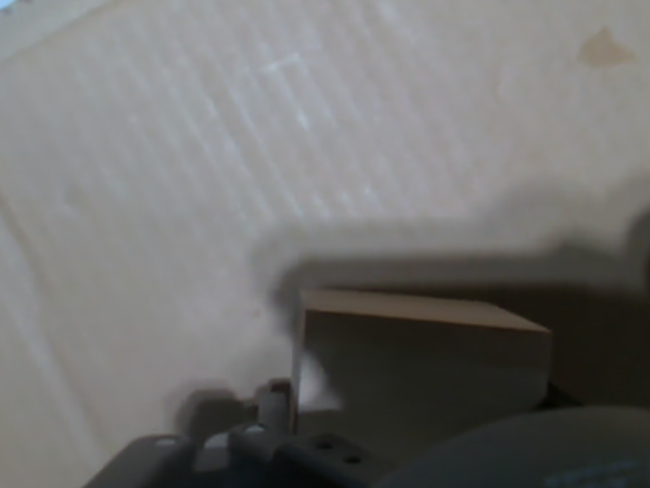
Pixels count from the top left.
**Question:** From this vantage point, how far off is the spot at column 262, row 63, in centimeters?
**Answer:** 24.0 centimeters

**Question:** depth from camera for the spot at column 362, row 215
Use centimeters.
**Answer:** 24.6 centimeters

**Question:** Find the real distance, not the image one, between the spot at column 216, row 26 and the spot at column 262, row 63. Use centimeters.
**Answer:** 1.9 centimeters

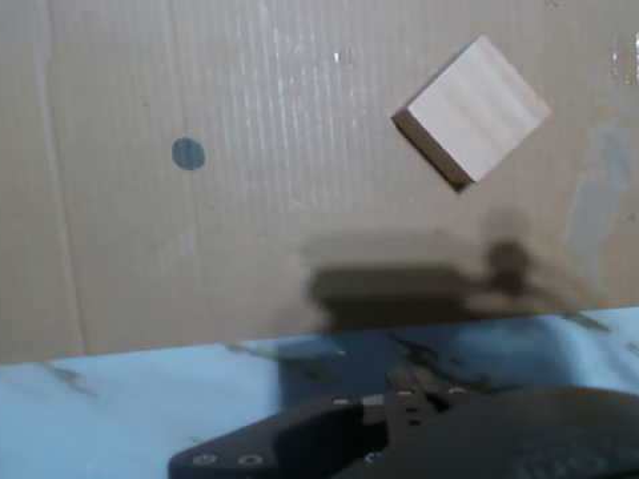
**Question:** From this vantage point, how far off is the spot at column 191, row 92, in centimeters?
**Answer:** 39.9 centimeters

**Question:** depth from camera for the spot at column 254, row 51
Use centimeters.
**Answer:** 39.7 centimeters

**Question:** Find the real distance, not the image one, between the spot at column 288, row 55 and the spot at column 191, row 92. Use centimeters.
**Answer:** 6.9 centimeters

